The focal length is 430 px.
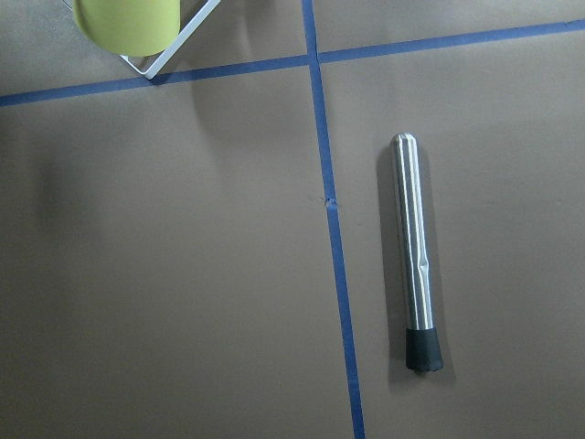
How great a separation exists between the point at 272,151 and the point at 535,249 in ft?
0.837

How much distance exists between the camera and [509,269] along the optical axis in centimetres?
38.6

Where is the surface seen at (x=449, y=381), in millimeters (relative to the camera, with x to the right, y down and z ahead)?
(142, 145, 386)

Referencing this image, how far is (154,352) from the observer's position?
1.289 feet

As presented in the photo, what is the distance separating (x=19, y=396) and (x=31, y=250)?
137 millimetres

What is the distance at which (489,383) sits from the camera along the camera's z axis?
38.5cm

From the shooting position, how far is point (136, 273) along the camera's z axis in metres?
0.394

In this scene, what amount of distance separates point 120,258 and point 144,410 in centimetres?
14.2

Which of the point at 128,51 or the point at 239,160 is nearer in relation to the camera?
the point at 128,51

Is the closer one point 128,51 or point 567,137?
point 128,51

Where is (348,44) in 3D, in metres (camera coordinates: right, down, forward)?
(0.051, -0.164, 0.392)

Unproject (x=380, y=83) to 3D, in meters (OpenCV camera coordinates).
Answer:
(0.081, -0.127, 0.391)

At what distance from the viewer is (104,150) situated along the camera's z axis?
39.7cm

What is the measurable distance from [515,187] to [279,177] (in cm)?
21.5

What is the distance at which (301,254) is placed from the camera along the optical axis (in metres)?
0.391

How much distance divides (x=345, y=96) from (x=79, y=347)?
33.9 centimetres

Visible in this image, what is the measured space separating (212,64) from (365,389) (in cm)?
33.0

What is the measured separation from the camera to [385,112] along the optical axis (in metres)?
0.391

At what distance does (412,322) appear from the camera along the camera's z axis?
0.374m

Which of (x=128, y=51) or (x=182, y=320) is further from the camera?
(x=182, y=320)

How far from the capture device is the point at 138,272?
0.394 m
